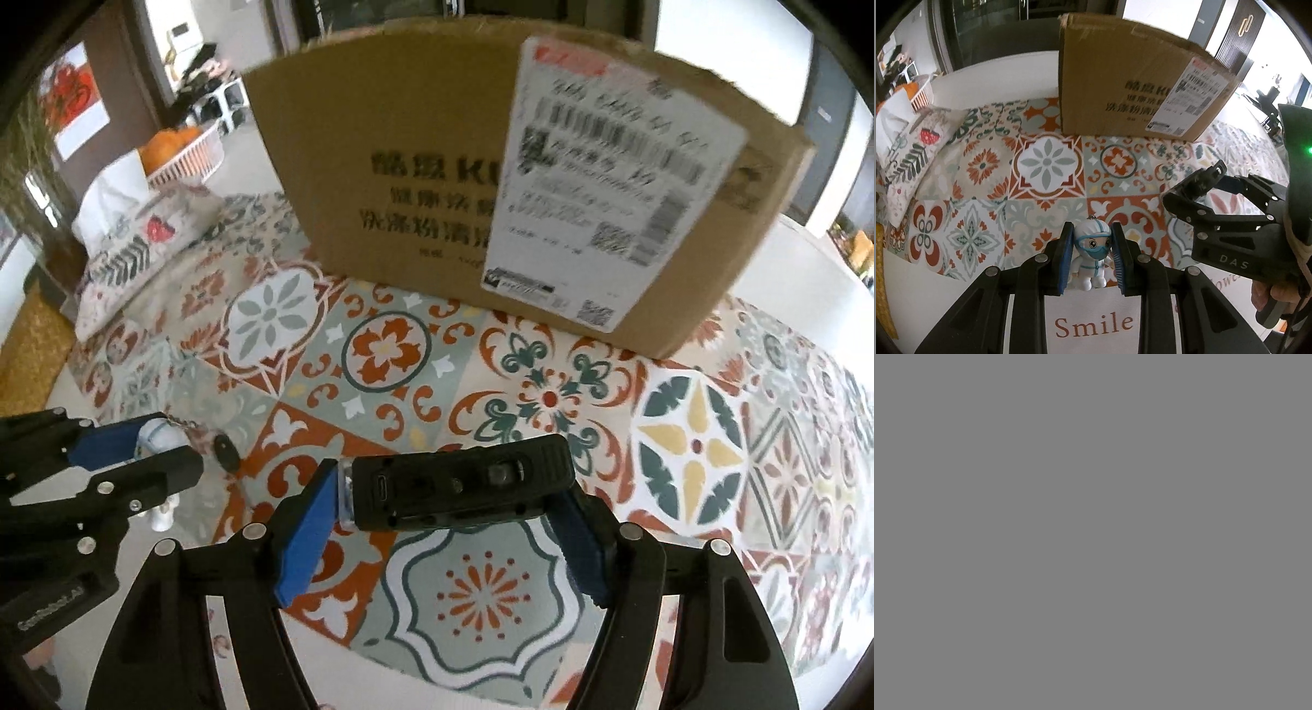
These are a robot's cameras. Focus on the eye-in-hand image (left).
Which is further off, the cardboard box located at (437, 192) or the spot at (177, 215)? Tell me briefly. I'd go with the spot at (177, 215).
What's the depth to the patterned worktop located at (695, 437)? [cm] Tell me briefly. Maybe 14.5 cm.
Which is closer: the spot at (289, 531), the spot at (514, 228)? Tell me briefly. The closer one is the spot at (289, 531).
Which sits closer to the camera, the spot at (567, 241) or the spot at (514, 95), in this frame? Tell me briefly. The nearer one is the spot at (514, 95).
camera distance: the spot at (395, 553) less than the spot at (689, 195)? No.
